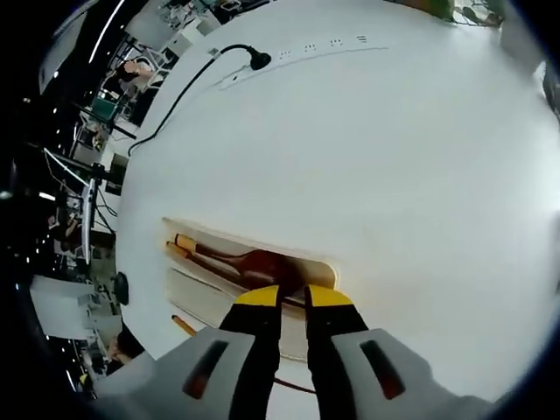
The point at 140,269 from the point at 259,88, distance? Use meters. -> 0.414 m.
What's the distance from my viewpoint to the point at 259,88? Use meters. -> 0.232 m.
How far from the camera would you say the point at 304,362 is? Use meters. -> 0.133 m.
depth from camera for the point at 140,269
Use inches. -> 11.0 in.
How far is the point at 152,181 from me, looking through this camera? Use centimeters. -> 30.8 cm.
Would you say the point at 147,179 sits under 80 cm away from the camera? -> Yes.
